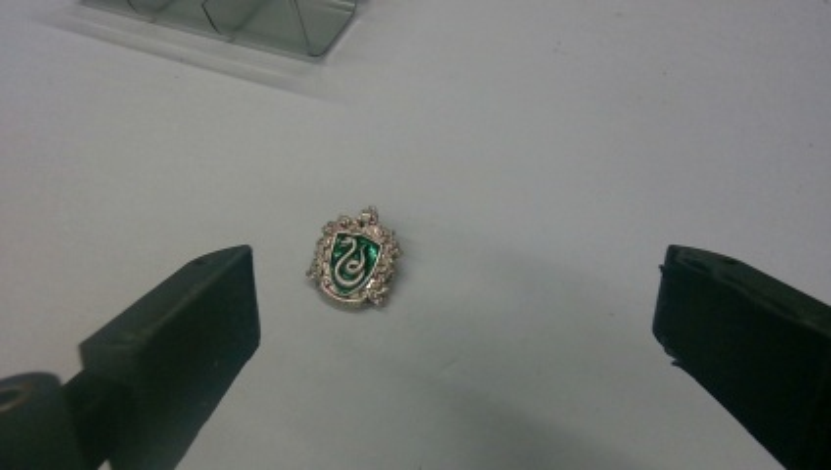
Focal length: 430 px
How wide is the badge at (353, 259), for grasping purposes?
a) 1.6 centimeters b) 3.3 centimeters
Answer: b)
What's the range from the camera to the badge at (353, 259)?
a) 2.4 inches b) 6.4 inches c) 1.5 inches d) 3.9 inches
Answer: b)
